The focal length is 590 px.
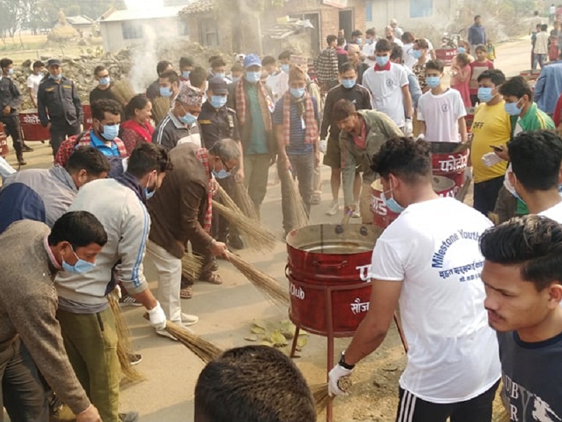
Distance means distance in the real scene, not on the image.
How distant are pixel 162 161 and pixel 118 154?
1791mm

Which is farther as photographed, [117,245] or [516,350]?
[117,245]

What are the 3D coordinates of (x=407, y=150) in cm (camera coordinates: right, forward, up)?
(58, 275, 28)

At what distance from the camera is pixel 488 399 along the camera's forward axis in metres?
2.73

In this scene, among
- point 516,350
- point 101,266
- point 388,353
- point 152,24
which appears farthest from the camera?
point 152,24

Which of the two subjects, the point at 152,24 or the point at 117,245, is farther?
the point at 152,24

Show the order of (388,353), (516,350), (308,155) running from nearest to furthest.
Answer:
(516,350) < (388,353) < (308,155)

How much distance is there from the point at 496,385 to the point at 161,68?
7342 millimetres

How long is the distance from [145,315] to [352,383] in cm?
161

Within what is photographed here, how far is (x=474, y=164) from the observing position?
5.76 metres

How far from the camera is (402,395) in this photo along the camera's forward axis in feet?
8.85

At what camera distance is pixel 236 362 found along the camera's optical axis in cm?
155

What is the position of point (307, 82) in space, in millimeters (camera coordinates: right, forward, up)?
(389, 8627, 1857)

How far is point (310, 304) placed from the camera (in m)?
3.71

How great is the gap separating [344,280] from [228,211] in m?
2.60

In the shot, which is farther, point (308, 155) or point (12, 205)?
point (308, 155)

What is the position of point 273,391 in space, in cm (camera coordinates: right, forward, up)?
(-2, 149, -45)

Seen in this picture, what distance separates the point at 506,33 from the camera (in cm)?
3621

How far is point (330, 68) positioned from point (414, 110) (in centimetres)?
475

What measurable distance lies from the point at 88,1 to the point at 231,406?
6172cm

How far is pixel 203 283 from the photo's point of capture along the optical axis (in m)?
6.20

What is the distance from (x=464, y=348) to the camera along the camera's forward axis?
2568 mm

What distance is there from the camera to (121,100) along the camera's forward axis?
9.48 metres
